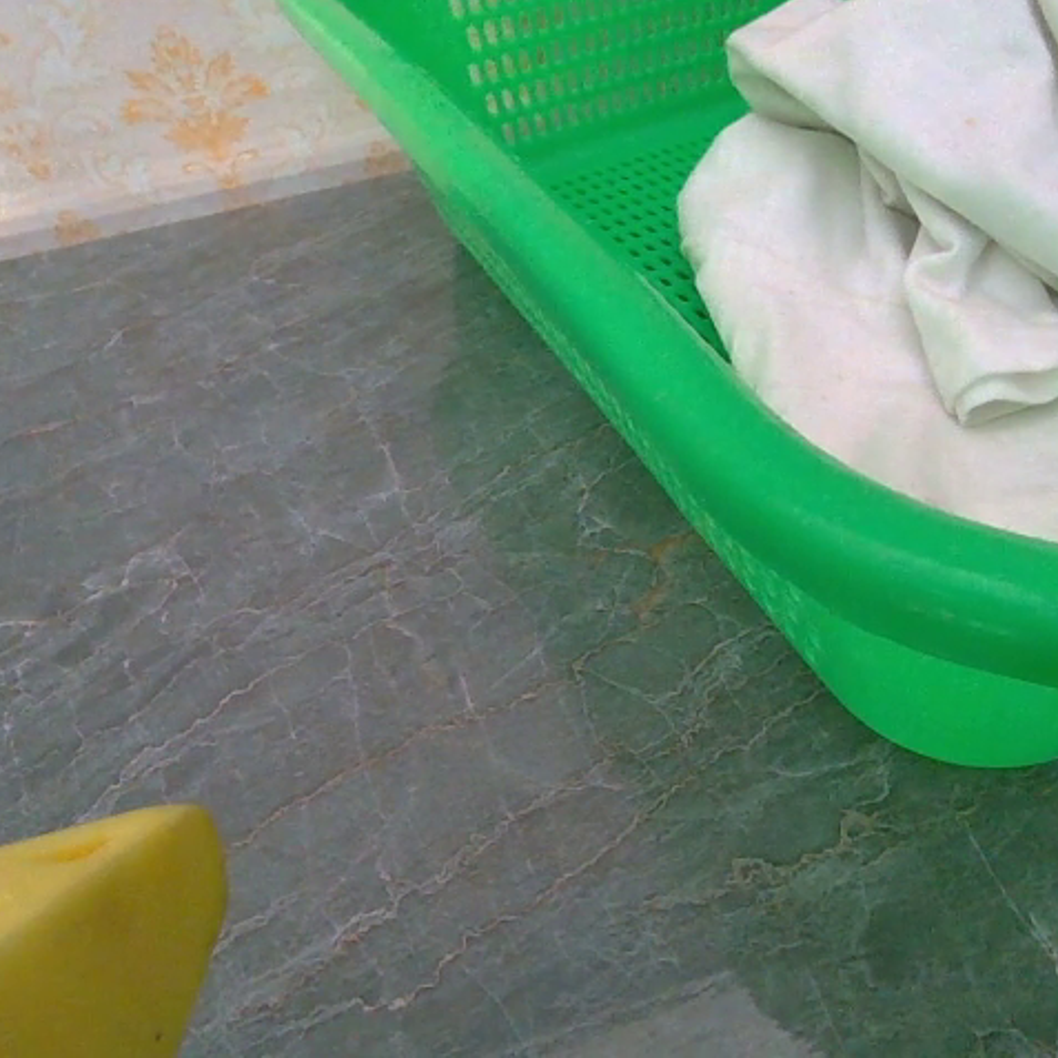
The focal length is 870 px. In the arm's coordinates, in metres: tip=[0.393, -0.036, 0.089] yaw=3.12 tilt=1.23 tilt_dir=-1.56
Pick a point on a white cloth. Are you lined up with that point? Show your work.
White cloth: at (990, 209)
Going straight down, the gripper lands at: (699, 1030)
Offset right in the image ≈ 0.089 m
Offset up in the image ≈ 0.180 m
Image right, in the arm's axes = (cos(yaw), sin(yaw)) = (cos(3.12), sin(3.12)) = (-1.000, 0.022)
Image up, in the arm's axes = (-sin(yaw), cos(yaw)) = (-0.022, -1.000)
Move = offset right · image right + offset up · image up = 0.089 · (-1.000, 0.022) + 0.180 · (-0.022, -1.000) = (-0.093, -0.178) m
New position = tip + move = (0.393, -0.036) + (-0.093, -0.178) = (0.300, -0.214) m
Length of the move = √((-0.093)² + (-0.178)²) = 0.201 m
Lined up (within 0.02 m)? 0.201 ≥ 0.02, so no
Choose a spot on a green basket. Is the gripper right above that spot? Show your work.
Green basket: at (557, 116)
Going straight down, the gripper lands at: (699, 1030)
Offset right in the image ≈ -0.042 m
Offset up in the image ≈ 0.327 m
Image right, in the arm's axes = (cos(yaw), sin(yaw)) = (cos(3.12), sin(3.12)) = (-1.000, 0.022)
Image up, in the arm's axes = (-sin(yaw), cos(yaw)) = (-0.022, -1.000)
Move = offset right · image right + offset up · image up = -0.042 · (-1.000, 0.022) + 0.327 · (-0.022, -1.000) = (0.035, -0.328) m
New position = tip + move = (0.393, -0.036) + (0.035, -0.328) = (0.428, -0.364) m
Length of the move = √(0.035² + (-0.328)²) = 0.330 m
Lined up (within 0.02 m)? 0.330 ≥ 0.02, so no
